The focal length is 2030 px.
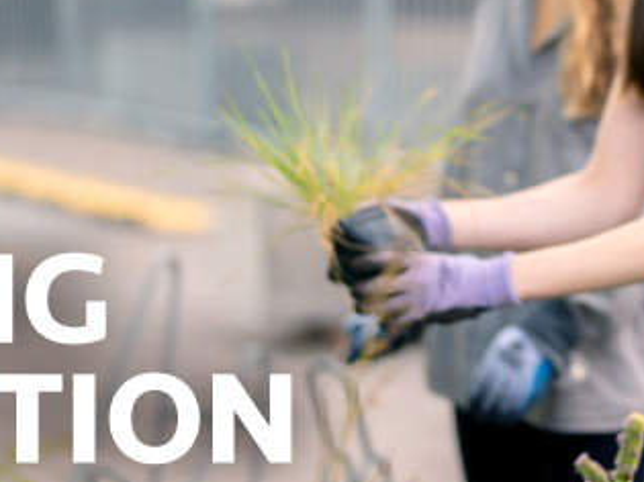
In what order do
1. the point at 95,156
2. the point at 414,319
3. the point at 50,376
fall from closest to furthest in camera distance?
1. the point at 414,319
2. the point at 50,376
3. the point at 95,156

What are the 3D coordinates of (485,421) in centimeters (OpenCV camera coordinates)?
(25, 28, 313)

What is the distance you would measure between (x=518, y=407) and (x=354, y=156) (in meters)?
0.46

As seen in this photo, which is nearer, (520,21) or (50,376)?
(520,21)

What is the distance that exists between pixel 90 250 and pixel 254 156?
24.4 ft

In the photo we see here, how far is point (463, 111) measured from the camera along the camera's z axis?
325 centimetres

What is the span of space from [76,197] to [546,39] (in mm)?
8790

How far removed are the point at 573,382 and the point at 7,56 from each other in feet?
41.9

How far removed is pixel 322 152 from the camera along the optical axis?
9.40 ft

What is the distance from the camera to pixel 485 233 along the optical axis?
2.90 metres

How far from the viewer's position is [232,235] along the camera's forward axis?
29.5ft

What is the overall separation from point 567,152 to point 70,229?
324 inches

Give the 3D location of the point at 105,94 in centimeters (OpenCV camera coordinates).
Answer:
(-152, -104, 1465)

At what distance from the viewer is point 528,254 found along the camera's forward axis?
2601 millimetres

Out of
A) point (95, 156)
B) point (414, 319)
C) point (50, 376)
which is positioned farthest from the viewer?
point (95, 156)

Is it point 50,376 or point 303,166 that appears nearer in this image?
point 303,166

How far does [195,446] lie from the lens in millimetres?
6001

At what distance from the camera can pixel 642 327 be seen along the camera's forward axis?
10.1 ft

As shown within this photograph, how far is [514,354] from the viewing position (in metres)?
2.97

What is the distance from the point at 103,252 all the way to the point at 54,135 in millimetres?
4052

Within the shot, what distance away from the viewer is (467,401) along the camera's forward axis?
3064 millimetres

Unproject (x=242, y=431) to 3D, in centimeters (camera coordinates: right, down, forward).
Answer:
(-25, 60, 646)

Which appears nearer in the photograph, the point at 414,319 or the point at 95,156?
the point at 414,319
